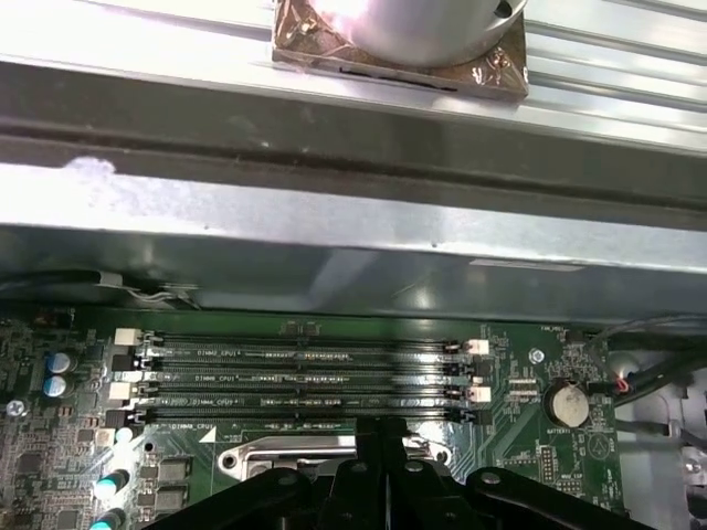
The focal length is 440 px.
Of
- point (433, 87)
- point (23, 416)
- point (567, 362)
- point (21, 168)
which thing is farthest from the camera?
point (433, 87)

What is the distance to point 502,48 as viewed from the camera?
271mm

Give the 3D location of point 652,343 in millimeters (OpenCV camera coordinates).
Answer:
(175, 43, 252)

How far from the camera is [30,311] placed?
17.8cm

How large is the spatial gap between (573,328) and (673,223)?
6.88 inches

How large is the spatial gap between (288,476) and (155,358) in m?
0.10

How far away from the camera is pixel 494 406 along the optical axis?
0.689 feet

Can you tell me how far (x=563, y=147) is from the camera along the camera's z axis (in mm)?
62

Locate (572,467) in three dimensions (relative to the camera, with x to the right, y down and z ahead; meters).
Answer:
(0.108, 0.097, 0.212)

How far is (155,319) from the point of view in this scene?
0.611 ft

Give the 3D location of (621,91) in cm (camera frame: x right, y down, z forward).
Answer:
(18.8, -12.4, 30.1)

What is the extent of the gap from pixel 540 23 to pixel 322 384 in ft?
0.91

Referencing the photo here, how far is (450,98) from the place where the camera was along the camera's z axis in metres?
0.27

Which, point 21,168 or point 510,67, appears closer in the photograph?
point 21,168

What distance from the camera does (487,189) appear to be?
60 millimetres

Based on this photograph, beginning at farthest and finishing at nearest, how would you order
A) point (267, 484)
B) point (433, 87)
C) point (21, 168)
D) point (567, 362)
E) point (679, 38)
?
point (679, 38), point (433, 87), point (567, 362), point (267, 484), point (21, 168)

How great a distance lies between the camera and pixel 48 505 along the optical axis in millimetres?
166

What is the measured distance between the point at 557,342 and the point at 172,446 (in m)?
0.19

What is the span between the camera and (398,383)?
0.20 meters

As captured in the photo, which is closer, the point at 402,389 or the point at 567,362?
the point at 402,389

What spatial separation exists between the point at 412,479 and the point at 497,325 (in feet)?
0.42

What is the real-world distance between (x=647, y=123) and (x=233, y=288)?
0.31 metres

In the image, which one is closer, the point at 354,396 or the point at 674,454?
the point at 354,396
